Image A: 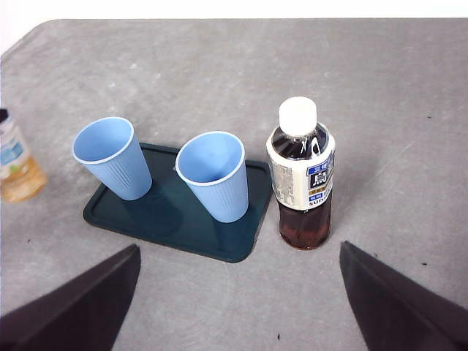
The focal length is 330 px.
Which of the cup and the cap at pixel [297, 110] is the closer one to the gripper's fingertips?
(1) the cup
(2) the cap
2

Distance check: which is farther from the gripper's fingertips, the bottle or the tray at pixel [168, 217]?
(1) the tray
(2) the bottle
1

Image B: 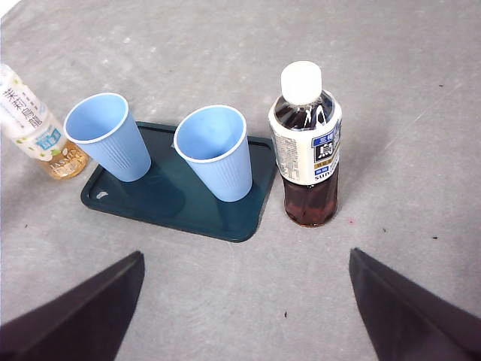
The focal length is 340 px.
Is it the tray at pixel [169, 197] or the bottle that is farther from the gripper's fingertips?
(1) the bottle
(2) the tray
2

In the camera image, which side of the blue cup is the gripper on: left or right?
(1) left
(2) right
2

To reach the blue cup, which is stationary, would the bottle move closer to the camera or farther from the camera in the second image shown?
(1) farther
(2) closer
1

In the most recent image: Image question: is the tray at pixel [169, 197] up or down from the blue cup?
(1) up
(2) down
2

